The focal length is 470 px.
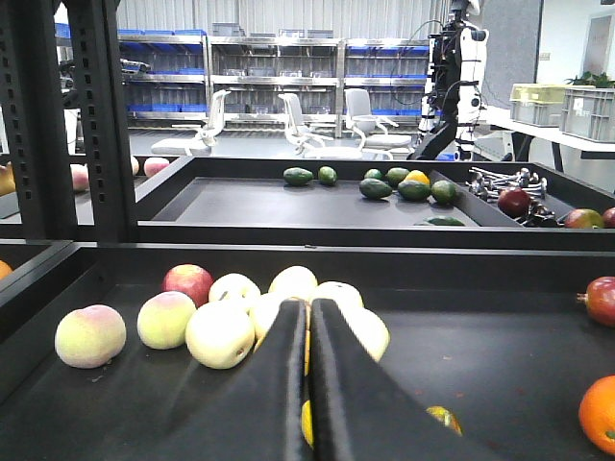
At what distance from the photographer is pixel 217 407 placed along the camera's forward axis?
0.07 metres

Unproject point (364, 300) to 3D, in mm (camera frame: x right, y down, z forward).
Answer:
(98, 138, 779)

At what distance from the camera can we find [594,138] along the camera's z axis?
2082 mm

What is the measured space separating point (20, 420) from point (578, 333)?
72.1 cm

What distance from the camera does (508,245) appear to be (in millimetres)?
904

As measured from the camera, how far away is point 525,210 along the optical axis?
117.6 centimetres

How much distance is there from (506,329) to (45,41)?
85.9 cm

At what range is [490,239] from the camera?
902mm

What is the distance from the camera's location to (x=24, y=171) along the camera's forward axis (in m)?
0.81

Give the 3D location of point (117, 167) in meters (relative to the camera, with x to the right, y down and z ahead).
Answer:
(-0.319, -0.083, 0.816)

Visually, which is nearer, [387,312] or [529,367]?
[529,367]

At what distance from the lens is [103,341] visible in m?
0.58

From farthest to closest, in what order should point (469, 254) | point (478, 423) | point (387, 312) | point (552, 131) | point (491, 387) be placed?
point (552, 131)
point (469, 254)
point (387, 312)
point (491, 387)
point (478, 423)

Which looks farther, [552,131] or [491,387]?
[552,131]

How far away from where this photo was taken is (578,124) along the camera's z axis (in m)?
2.20

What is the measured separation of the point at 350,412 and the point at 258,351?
0.02 metres

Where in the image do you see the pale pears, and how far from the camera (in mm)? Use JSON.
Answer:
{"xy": [220, 334], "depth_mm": 571}

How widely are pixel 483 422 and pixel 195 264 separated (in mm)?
499
